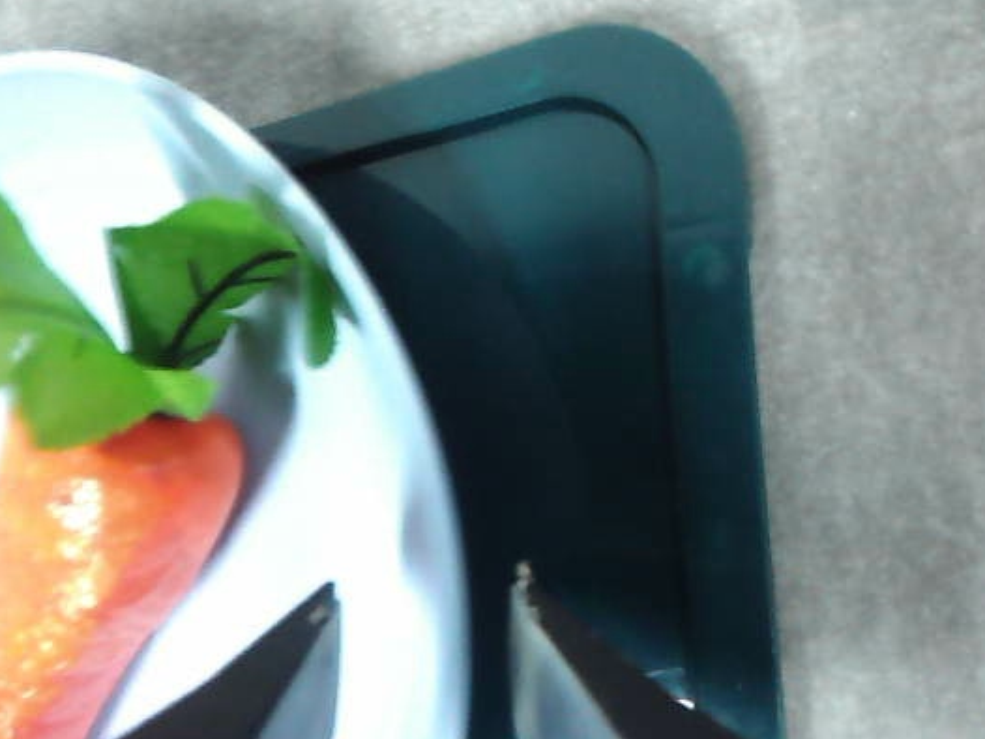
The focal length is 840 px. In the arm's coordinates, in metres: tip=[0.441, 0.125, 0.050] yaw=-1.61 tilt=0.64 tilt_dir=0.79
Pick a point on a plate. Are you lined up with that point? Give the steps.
Plate: at (377, 464)
Spot straight below the gripper: (433, 643)
Error right in the image ≈ -0.017 m
Error up in the image ≈ 0.026 m
Image right, in the arm's axes = (cos(yaw), sin(yaw)) = (cos(-1.61), sin(-1.61)) = (-0.039, -0.999)
Image up, in the arm's axes = (-sin(yaw), cos(yaw)) = (0.999, -0.039)
Move = error right × image right + error up × image up = -0.017 × (-0.039, -0.999) + 0.026 × (0.999, -0.039) = (0.027, 0.016) m
Goal = tip + move = (0.441, 0.125) + (0.027, 0.016) = (0.468, 0.141) m
Length of the move = √(0.027² + 0.016²) = 0.031 m
Lined up (within 0.02 m)? 0.031 ≥ 0.02, so no
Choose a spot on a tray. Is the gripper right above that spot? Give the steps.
Tray: at (637, 369)
Spot straight below the gripper: (433, 643)
Error right in the image ≈ 0.025 m
Error up in the image ≈ 0.041 m
Image right, in the arm's axes = (cos(yaw), sin(yaw)) = (cos(-1.61), sin(-1.61)) = (-0.039, -0.999)
Image up, in the arm's axes = (-sin(yaw), cos(yaw)) = (0.999, -0.039)
Move = error right × image right + error up × image up = 0.025 × (-0.039, -0.999) + 0.041 × (0.999, -0.039) = (0.040, -0.027) m
Goal = tip + move = (0.441, 0.125) + (0.040, -0.027) = (0.481, 0.098) m
Length of the move = √(0.040² + (-0.027)²) = 0.048 m
Lined up (within 0.02 m)? 0.048 ≥ 0.02, so no
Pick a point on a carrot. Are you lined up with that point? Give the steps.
Carrot: at (96, 577)
Spot straight below the gripper: (433, 643)
Error right in the image ≈ -0.056 m
Error up in the image ≈ 0.007 m
Image right, in the arm's axes = (cos(yaw), sin(yaw)) = (cos(-1.61), sin(-1.61)) = (-0.039, -0.999)
Image up, in the arm's axes = (-sin(yaw), cos(yaw)) = (0.999, -0.039)
Move = error right × image right + error up × image up = -0.056 × (-0.039, -0.999) + 0.007 × (0.999, -0.039) = (0.009, 0.056) m
Goal = tip + move = (0.441, 0.125) + (0.009, 0.056) = (0.450, 0.181) m
Length of the move = √(0.009² + 0.056²) = 0.057 m
Lined up (within 0.02 m)? 0.057 ≥ 0.02, so no
